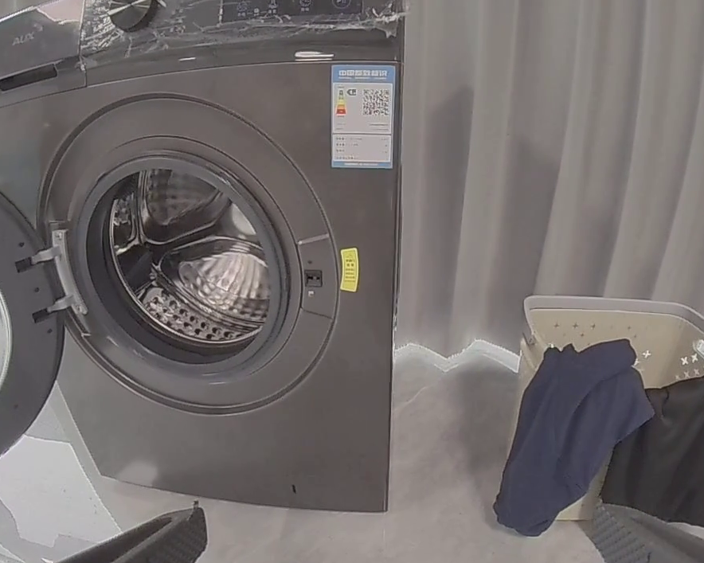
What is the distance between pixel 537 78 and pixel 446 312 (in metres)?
0.645

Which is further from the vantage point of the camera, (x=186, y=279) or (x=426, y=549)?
(x=186, y=279)

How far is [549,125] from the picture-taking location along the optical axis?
2.921 ft

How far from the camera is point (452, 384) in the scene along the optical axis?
41.61 inches

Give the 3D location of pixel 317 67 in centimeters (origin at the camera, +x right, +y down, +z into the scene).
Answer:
(-3.9, -22.4, 40.8)

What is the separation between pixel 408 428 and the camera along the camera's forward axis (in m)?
0.908

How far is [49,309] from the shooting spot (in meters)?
0.537

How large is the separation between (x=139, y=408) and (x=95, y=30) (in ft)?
1.817

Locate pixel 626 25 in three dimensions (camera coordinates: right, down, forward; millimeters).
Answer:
(638, -629, 772)

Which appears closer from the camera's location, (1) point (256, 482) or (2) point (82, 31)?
(2) point (82, 31)

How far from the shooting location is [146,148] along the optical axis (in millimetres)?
475

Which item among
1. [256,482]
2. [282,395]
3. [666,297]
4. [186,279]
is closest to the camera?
[282,395]

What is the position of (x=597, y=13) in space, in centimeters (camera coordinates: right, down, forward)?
(55.7, -63.9, 77.0)

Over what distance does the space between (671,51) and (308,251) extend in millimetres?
1031

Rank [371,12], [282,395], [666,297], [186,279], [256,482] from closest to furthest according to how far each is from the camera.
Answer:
[371,12] → [282,395] → [256,482] → [186,279] → [666,297]

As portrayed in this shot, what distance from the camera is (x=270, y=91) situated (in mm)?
424

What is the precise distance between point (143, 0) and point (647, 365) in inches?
40.79

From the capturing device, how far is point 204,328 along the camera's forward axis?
0.739 meters

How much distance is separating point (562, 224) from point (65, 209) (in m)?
1.030

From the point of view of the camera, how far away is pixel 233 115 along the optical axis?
0.445 metres

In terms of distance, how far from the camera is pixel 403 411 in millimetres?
963

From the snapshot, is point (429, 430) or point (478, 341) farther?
point (478, 341)

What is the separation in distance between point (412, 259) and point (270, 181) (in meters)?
0.685
